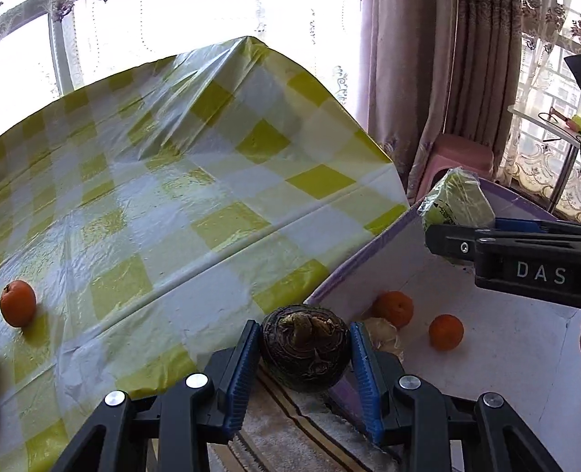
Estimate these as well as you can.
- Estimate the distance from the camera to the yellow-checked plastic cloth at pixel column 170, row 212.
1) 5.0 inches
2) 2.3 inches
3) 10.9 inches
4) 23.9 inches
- 3
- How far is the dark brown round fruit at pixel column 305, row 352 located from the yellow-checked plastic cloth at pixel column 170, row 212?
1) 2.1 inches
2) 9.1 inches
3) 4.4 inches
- 2
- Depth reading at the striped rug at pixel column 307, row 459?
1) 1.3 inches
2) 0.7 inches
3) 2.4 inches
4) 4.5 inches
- 4
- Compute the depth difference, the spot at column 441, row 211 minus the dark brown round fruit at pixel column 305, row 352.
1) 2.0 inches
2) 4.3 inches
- 1
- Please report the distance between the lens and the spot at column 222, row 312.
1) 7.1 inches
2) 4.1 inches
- 1
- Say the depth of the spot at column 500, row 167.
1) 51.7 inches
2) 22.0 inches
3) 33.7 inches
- 1
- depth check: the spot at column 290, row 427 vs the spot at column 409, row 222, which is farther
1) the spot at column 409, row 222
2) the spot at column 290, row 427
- 1
